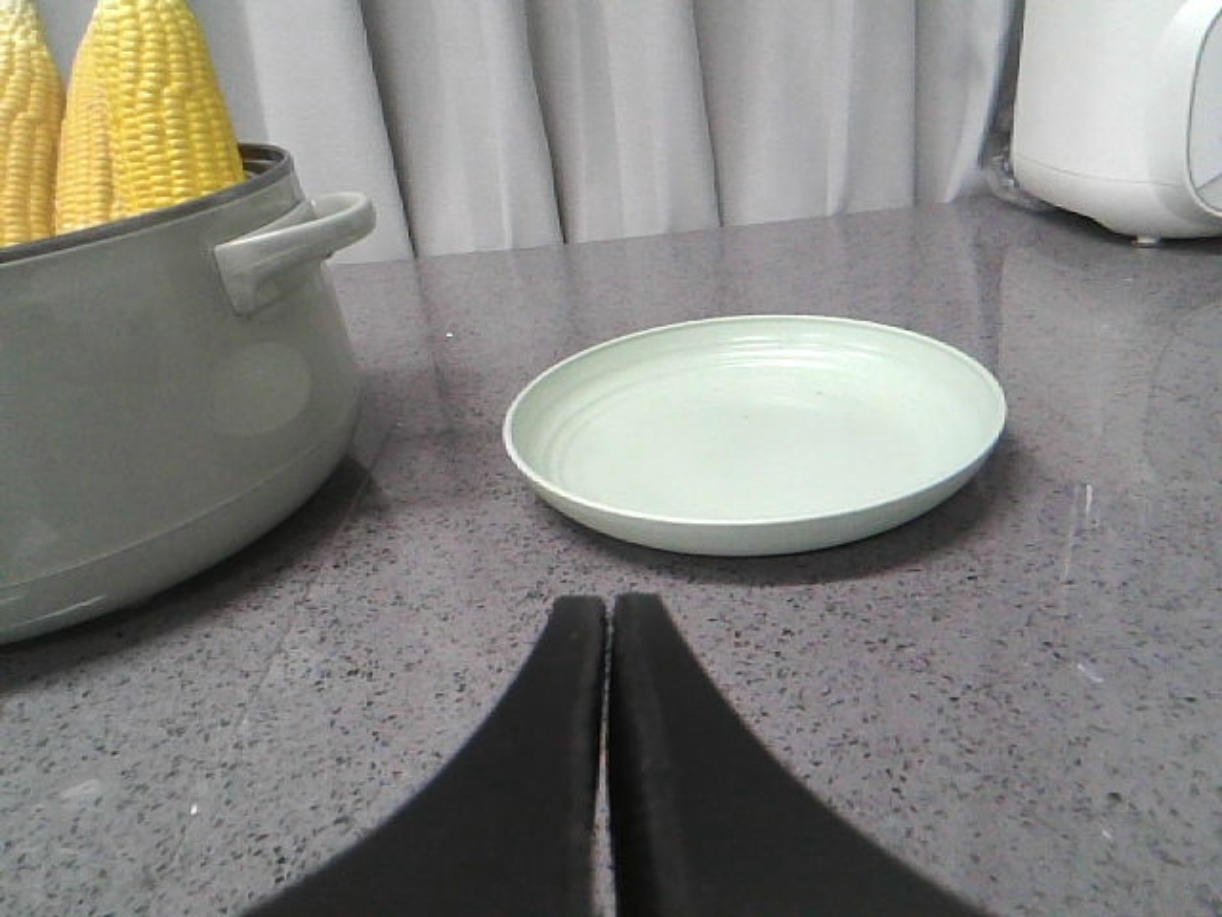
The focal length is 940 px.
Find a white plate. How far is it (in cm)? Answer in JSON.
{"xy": [749, 434], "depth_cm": 40.6}
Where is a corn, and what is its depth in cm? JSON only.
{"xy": [31, 86], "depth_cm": 41.9}
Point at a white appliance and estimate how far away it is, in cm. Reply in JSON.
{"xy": [1117, 100], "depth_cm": 55.8}
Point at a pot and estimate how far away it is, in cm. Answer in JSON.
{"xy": [180, 386], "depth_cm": 31.0}
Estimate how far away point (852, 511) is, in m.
0.30
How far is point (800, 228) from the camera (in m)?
0.73
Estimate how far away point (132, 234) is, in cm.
29.3
